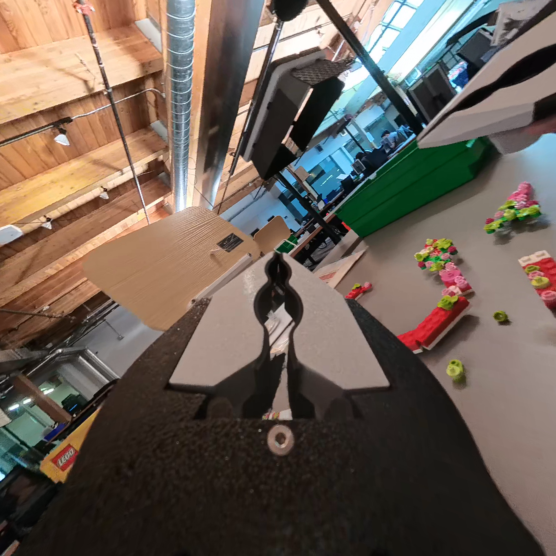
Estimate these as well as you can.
Between pixel column 110, row 33 and pixel column 212, row 312, the one that lies farther from the camera is pixel column 110, row 33.
From the camera's viewpoint, the farther of pixel column 42, row 259 and pixel column 431, row 320 is pixel column 42, row 259.
From the viewpoint of this photo, pixel column 195, row 61 is 2.47 meters away.
Checking pixel column 517, row 120 against pixel column 347, row 3, the farther from the camera turns out to be pixel column 347, row 3.
The Euclidean distance from pixel column 212, row 312 to pixel column 431, row 320 measures 0.18 meters.
